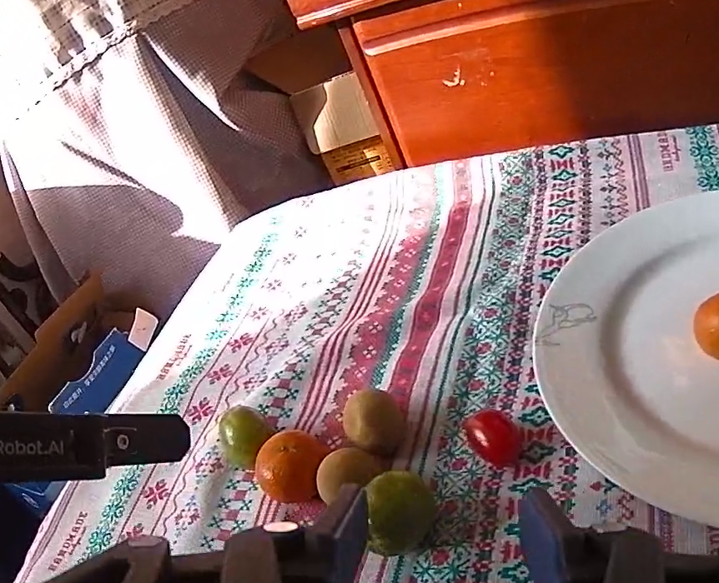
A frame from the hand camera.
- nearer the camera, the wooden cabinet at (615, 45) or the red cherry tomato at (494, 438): The red cherry tomato
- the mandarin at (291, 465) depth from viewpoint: 25.3 centimeters
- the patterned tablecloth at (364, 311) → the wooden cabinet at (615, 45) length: 23.4 centimeters
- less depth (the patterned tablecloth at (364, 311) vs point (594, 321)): Point (594, 321)
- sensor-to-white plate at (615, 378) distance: 23.5 centimeters
